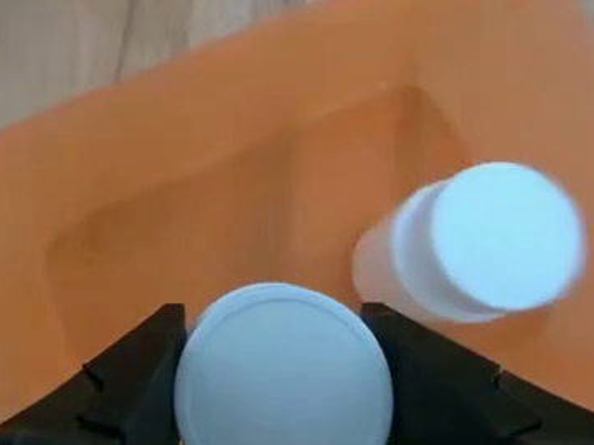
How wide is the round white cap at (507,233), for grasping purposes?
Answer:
Approximately 37 millimetres
